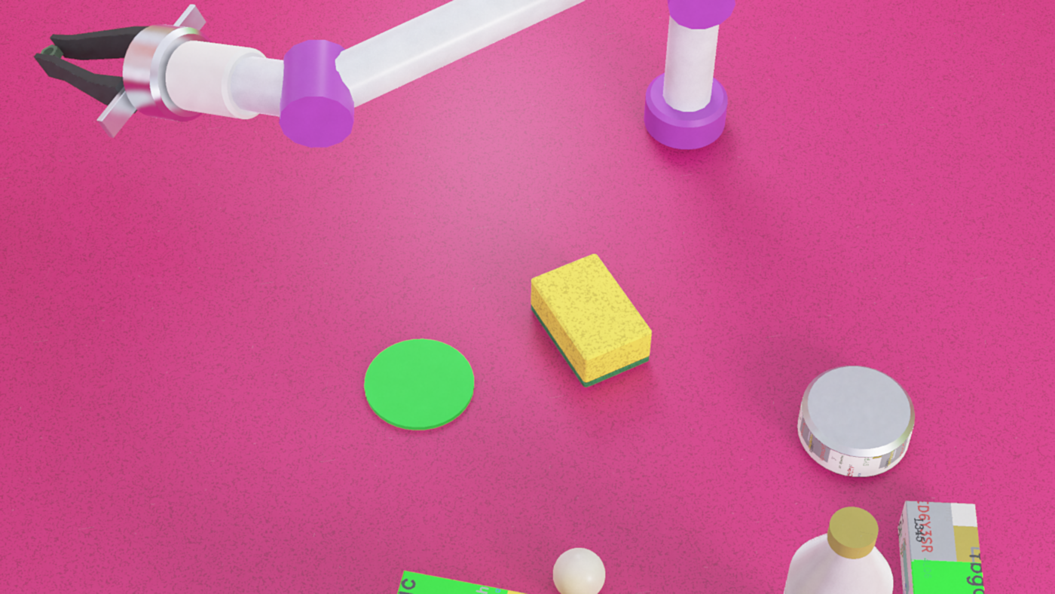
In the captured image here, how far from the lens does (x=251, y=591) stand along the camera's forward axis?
1.399 meters

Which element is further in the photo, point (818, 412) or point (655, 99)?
point (655, 99)

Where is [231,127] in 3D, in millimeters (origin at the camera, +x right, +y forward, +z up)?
(-257, 1690, 147)

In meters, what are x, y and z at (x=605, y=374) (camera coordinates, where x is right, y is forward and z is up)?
(0.061, 1.514, -0.060)

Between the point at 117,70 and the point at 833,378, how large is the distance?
2.302 ft

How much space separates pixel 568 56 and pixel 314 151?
0.822ft

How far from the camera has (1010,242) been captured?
1613 mm

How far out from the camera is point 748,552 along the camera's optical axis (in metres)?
1.423

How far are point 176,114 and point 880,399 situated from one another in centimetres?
58.2

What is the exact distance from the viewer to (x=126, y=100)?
151.2cm

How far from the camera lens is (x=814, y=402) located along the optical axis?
1465 mm

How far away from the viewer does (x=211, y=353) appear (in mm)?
1534

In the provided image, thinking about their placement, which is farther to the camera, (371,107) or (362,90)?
(371,107)

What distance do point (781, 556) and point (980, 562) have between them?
0.142 m

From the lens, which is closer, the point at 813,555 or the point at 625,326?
the point at 813,555

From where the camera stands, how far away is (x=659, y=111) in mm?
1657

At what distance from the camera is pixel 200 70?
146.2 centimetres
